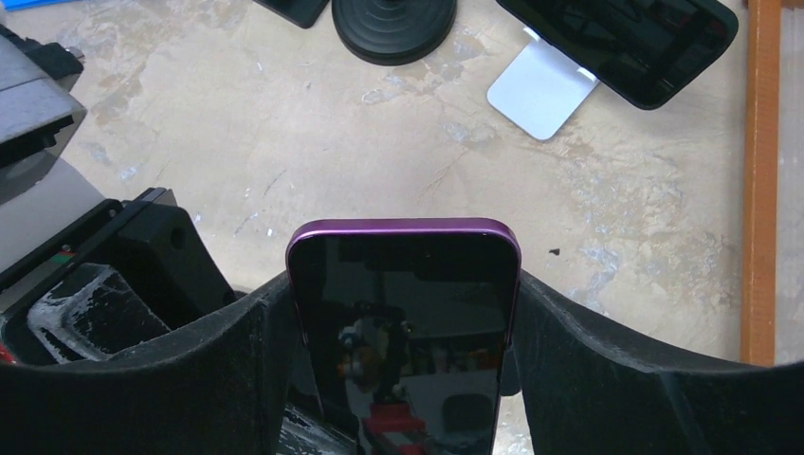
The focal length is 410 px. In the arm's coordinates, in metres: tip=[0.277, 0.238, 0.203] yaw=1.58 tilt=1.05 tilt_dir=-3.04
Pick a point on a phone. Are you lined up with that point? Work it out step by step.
Phone: pixel (403, 283)
Where the gripper would land, going straight down: (405, 276)
Offset right in the image ≈ 0.003 m
Offset up in the image ≈ -0.004 m
Image right, in the arm's axes = (cos(yaw), sin(yaw)) = (cos(1.58), sin(1.58)) = (-0.009, 1.000)
Image up, in the arm's axes = (-sin(yaw), cos(yaw)) = (-1.000, -0.009)
Move = offset right × image right + offset up × image up = 0.003 × (-0.009, 1.000) + (-0.004) × (-1.000, -0.009) = (0.004, 0.003) m
Target = tip + move = (0.277, 0.238) + (0.004, 0.003) = (0.281, 0.241) m
Length of the move = √(0.004² + 0.003²) = 0.005 m
Lined up (within 0.02 m)? 0.005 < 0.02, so yes
